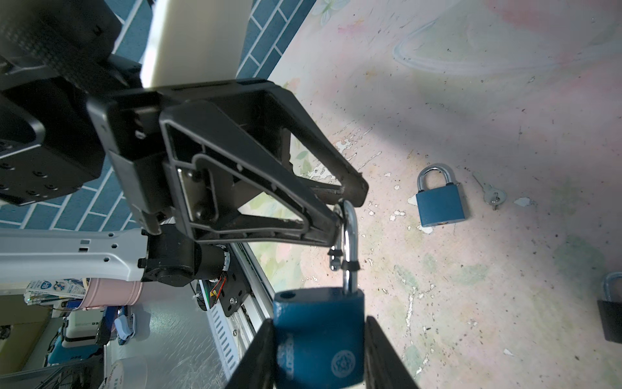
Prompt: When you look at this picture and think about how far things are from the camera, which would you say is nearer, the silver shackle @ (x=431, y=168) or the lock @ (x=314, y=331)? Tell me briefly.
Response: The lock sits closer.

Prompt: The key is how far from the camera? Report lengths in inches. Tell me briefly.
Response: Its depth is about 9.4 inches.

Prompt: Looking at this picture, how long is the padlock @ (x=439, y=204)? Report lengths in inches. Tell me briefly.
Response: About 3.0 inches.

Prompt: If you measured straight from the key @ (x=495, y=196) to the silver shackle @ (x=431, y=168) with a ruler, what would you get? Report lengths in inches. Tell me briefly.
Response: Approximately 2.9 inches.

